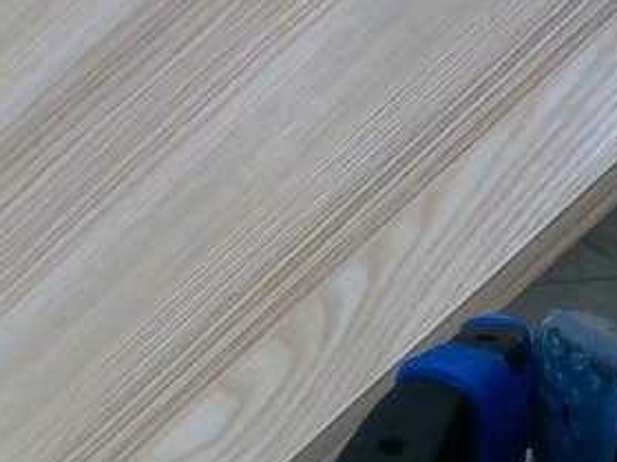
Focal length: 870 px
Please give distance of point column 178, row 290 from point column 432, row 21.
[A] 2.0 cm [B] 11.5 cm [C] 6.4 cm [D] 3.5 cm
B
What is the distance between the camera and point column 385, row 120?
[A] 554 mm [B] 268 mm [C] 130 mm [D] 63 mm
B
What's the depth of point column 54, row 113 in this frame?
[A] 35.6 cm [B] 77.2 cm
A
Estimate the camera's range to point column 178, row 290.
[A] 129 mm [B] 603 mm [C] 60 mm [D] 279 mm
D
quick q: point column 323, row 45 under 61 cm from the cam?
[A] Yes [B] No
A
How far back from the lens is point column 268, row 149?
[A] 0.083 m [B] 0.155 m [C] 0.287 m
C
